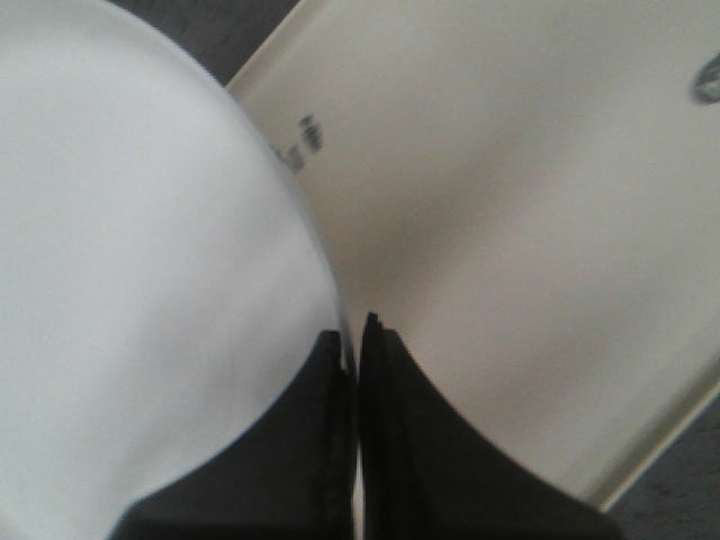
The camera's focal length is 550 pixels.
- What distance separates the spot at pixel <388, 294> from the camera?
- 26.1 centimetres
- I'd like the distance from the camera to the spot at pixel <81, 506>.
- 16.3 centimetres
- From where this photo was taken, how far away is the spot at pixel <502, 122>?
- 26.4 centimetres
